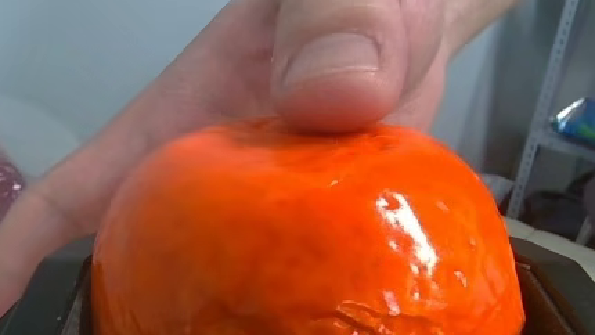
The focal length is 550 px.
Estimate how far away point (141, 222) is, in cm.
6.9
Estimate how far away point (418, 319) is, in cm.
6.2
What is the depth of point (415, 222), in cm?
6.6
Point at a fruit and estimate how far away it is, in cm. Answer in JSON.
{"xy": [306, 296], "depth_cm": 6.1}
